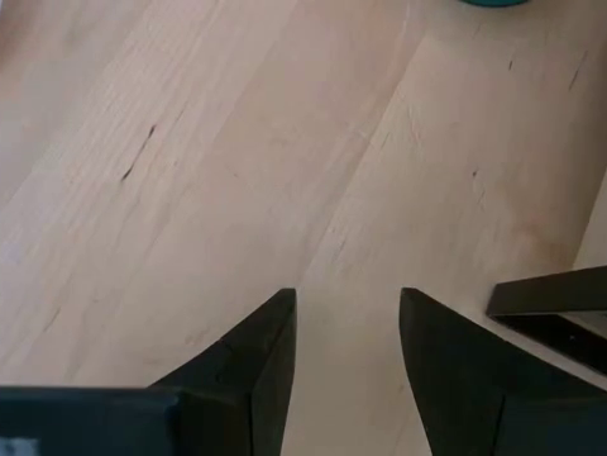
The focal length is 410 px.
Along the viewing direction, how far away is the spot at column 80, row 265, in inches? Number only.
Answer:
5.1
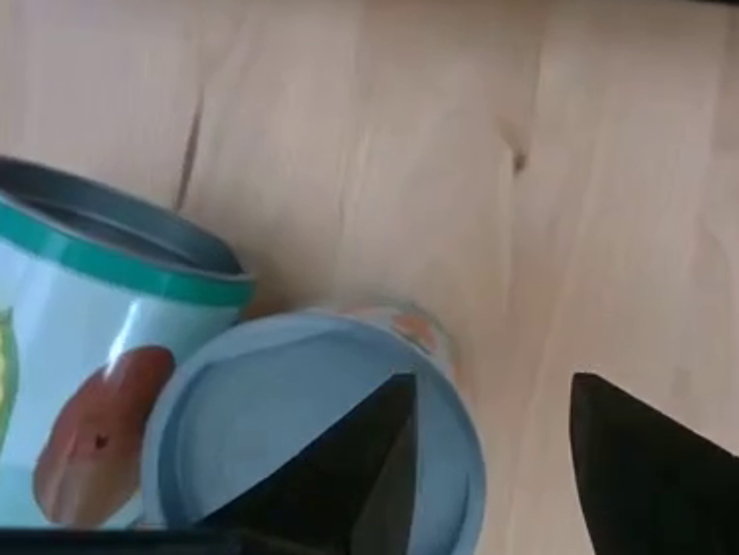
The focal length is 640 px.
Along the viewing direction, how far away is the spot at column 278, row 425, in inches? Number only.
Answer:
5.0
